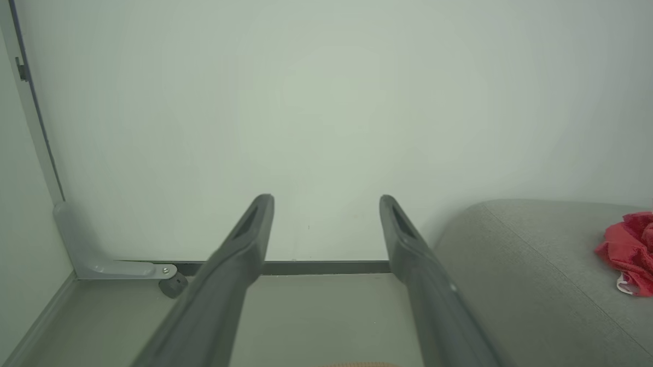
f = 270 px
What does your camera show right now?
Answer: Between two grey gripper fingers there is a plain white wall and a pale floor, with a wheeled grey leg on the left and a grey upholstered piece on the right holding a crumpled red cloth.
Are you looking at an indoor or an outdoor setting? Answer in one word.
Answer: Indoor
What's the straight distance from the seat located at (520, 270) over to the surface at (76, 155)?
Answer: approximately 36.3 in
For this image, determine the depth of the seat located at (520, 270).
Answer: approximately 20.2 in
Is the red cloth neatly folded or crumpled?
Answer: It is crumpled.
